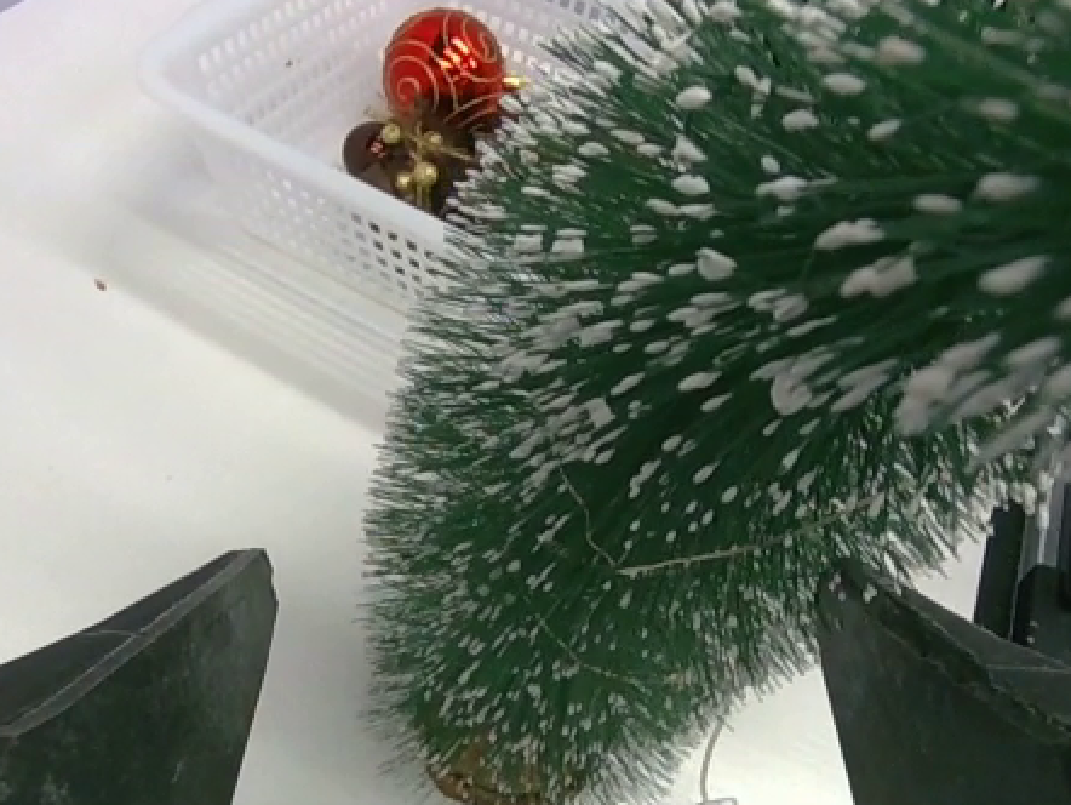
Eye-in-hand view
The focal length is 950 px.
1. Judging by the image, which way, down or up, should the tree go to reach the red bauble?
up
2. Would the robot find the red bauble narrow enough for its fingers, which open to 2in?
no
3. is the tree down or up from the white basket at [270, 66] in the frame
down
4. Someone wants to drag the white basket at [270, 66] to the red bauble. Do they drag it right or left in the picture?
right
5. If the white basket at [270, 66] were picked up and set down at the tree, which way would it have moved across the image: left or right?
right
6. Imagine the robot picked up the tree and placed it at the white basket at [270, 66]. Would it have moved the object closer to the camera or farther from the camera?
farther
